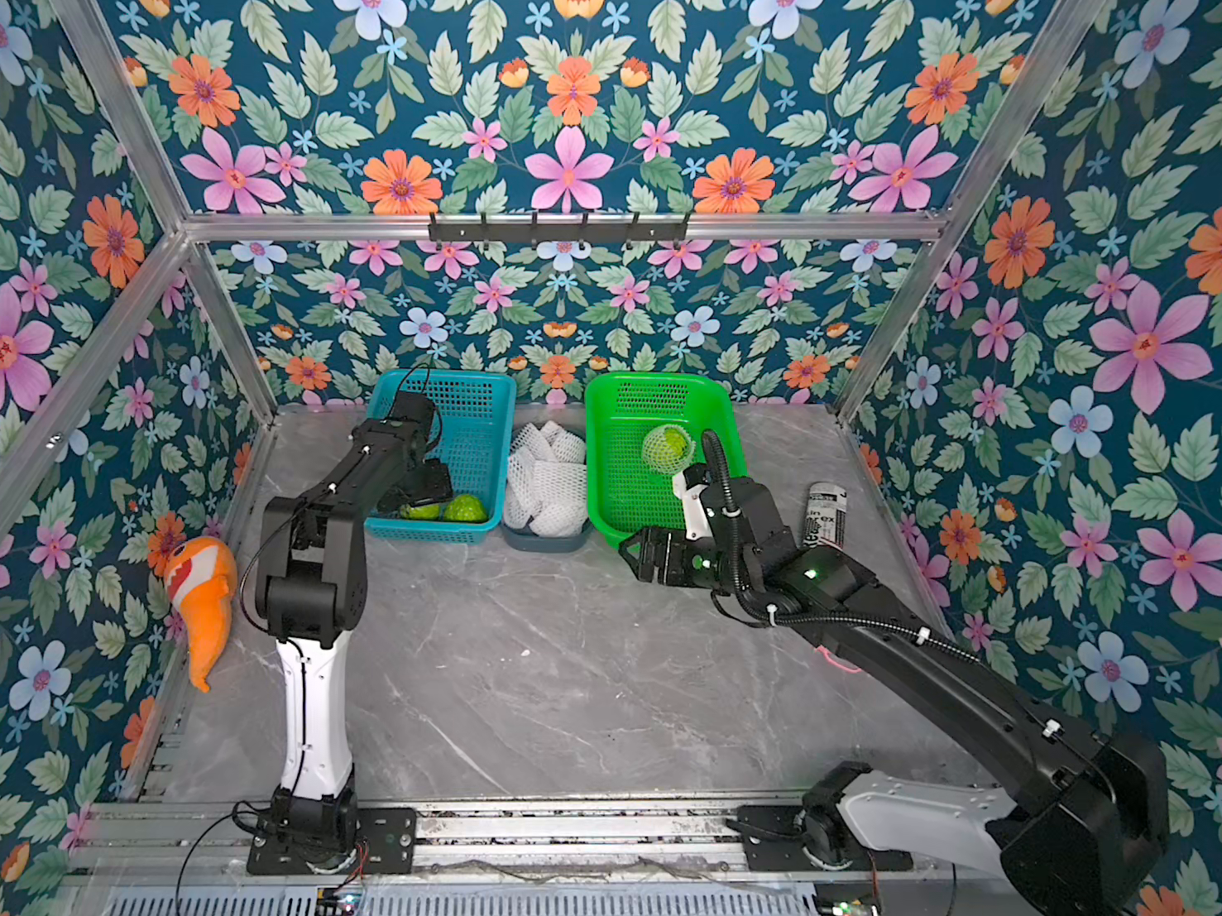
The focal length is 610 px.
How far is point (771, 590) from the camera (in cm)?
56.2
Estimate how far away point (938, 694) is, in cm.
46.3
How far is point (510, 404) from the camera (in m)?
1.098
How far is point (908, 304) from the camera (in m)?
1.041
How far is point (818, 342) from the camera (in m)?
1.150
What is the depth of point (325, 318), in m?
1.098
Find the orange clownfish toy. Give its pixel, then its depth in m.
(203, 599), 0.884 m
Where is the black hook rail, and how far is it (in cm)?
(534, 231), 93.5 cm
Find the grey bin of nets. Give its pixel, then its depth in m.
(517, 540), 1.011 m
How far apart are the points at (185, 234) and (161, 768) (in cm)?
77.8
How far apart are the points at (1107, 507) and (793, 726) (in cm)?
46.4
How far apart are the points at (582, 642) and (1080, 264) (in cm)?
80.8
